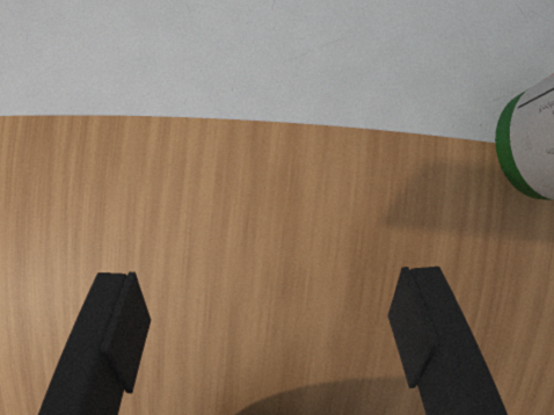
depth reading for the point at (298, 58): 14.2 cm
the point at (519, 31) distance from the point at (250, 73): 11.8 cm
depth at the point at (288, 96): 14.4 cm
